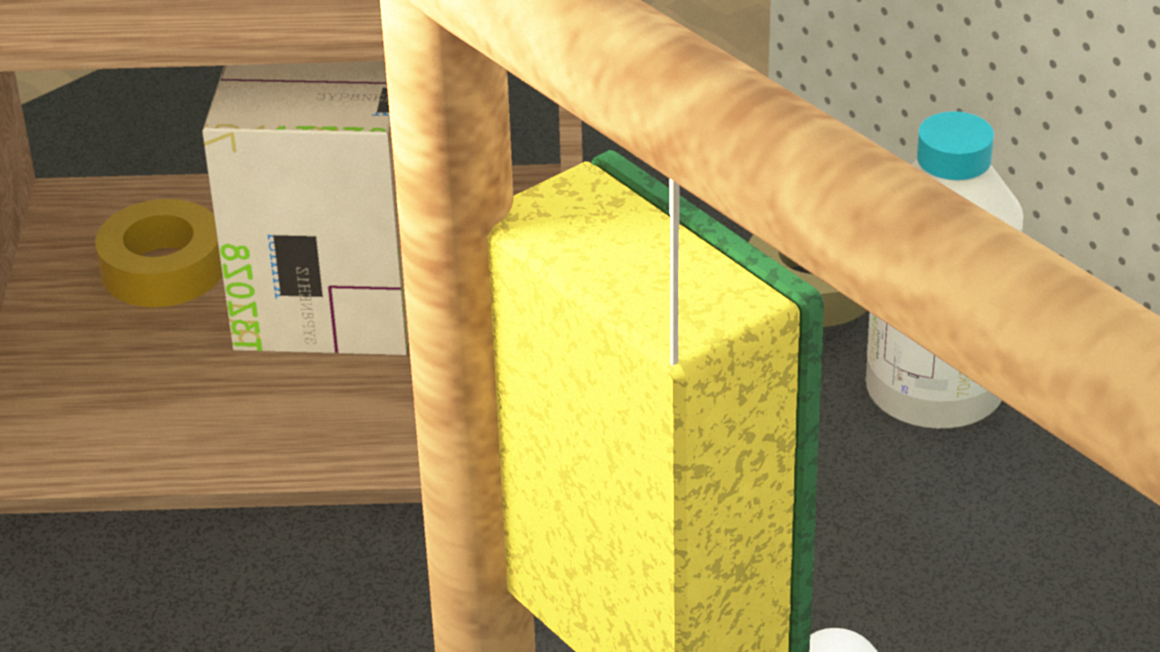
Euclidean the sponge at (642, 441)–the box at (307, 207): 55.2 centimeters
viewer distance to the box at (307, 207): 106.8 centimeters
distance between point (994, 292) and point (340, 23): 54.3 centimeters
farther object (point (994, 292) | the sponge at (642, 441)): the sponge at (642, 441)
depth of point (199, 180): 122.3 centimeters
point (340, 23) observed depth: 92.3 centimeters
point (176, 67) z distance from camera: 131.5 centimeters
